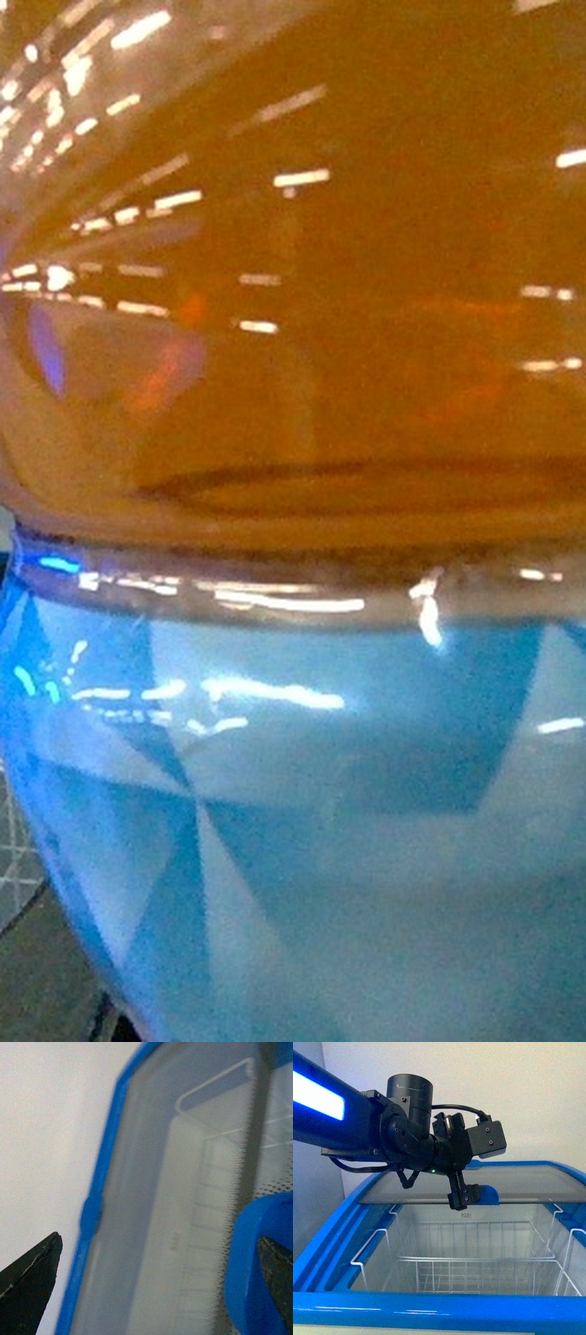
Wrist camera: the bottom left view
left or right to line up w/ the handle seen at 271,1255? right
